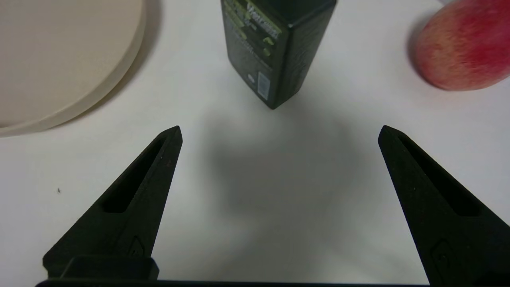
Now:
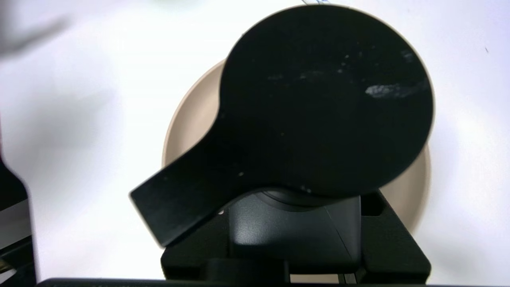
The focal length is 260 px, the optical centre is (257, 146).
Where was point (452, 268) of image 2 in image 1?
[208, 96]
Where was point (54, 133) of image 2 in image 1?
out of view
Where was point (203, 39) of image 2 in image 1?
out of view
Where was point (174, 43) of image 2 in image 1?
out of view
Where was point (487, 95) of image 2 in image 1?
out of view
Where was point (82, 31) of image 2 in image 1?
out of view
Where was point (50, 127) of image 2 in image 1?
out of view
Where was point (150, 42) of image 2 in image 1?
out of view
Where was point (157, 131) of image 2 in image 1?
out of view
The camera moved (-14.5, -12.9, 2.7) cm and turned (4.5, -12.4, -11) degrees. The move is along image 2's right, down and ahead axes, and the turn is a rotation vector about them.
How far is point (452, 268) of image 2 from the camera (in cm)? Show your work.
Same point in image 1: (208, 96)
Lens distortion: small
Without the rotation = (208, 96) rotated by (-4.5, 12.4, 11) degrees = (273, 115)
Disparity in x = 273 - 452 = -179 px
Pixels from centre = 273 - 257 = 16 px
Depth = (focal length * move right - pixels from centre * move ahead) / disparity = (260 * (-14.5) - 16 * 2.7) / (-179) = (-3770 - 43.2) / (-179) = -3813.2 / (-179) = 21.3 cm
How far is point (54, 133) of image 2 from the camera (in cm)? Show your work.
Same point in image 1: out of view, so can't triangulate
Depth by eye ~ 28.5 cm
